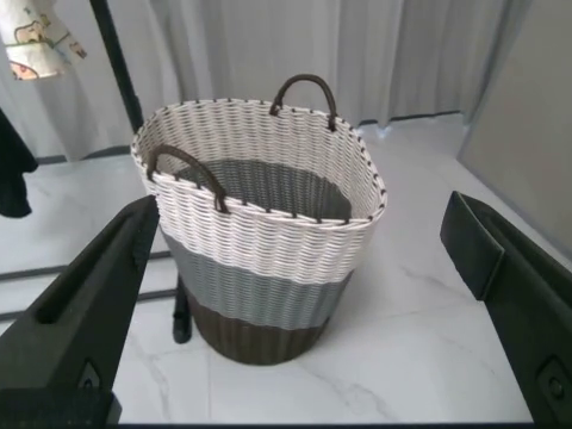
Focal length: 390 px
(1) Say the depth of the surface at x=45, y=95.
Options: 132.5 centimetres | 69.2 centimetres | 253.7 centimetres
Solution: 132.5 centimetres
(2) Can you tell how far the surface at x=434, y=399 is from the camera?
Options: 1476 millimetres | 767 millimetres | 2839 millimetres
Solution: 767 millimetres
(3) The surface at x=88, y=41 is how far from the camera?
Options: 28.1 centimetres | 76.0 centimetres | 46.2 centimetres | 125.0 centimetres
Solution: 125.0 centimetres
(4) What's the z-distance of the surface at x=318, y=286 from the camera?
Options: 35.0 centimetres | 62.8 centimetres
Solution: 62.8 centimetres
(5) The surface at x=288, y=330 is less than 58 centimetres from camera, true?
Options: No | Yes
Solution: No
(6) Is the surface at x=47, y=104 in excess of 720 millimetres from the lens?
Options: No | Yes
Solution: Yes
